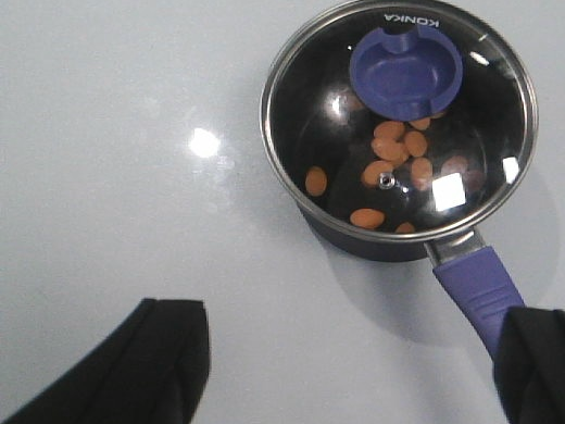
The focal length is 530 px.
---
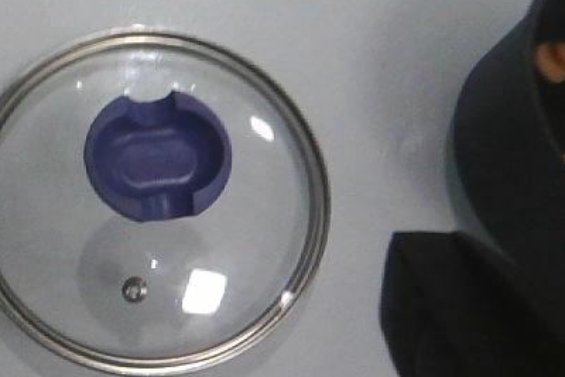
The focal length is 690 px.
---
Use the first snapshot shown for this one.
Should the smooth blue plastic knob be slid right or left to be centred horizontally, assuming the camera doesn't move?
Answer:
Left.
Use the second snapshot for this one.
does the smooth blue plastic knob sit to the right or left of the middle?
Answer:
Left.
